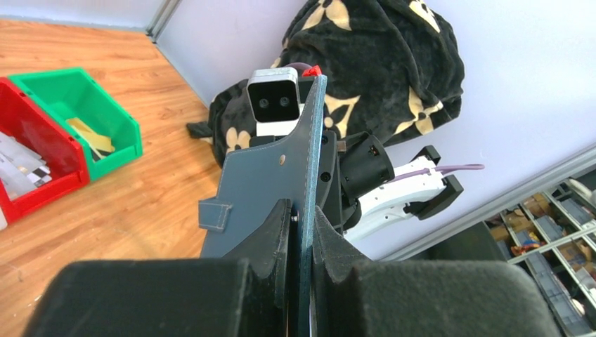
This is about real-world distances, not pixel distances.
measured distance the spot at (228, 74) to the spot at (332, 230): 89cm.
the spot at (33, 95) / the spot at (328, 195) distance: 49cm.
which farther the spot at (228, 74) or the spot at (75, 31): The spot at (228, 74).
